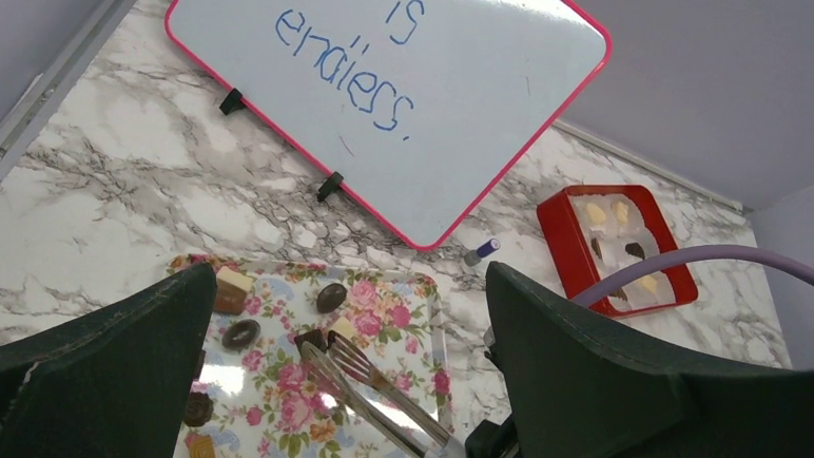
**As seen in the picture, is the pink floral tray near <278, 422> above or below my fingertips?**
below

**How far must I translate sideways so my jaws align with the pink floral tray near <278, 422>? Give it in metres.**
left 0.078

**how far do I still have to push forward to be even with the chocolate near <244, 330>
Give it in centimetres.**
11.1

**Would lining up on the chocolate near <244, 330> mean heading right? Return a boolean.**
false

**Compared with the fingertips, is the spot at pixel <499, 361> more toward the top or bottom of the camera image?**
bottom

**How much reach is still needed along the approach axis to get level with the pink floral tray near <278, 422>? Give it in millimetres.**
43

